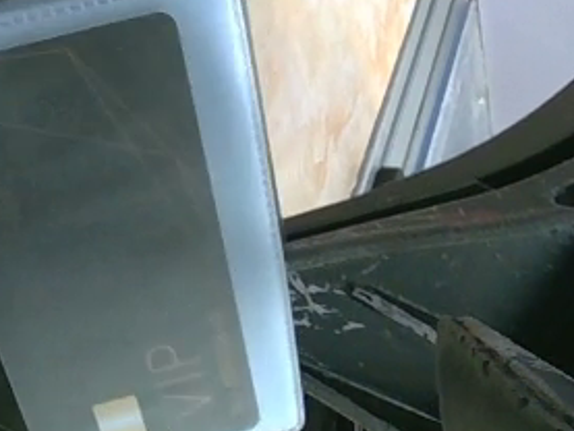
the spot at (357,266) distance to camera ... 0.178 m
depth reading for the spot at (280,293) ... 0.155 m
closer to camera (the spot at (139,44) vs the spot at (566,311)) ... The spot at (139,44)
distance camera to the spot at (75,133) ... 0.132 m
